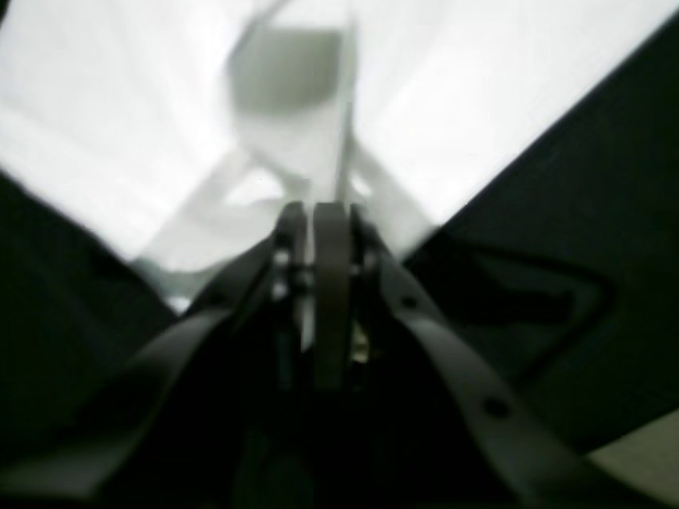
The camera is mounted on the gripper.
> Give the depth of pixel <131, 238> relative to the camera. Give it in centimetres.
Roughly 18.3 cm
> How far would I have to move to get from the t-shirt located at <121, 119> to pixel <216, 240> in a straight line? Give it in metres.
Roughly 0.058 m
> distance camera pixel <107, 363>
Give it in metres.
Roughly 0.210 m
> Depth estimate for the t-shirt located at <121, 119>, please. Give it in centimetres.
Roughly 16.4 cm
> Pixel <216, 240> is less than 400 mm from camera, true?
Yes
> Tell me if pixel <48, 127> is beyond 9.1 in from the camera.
No
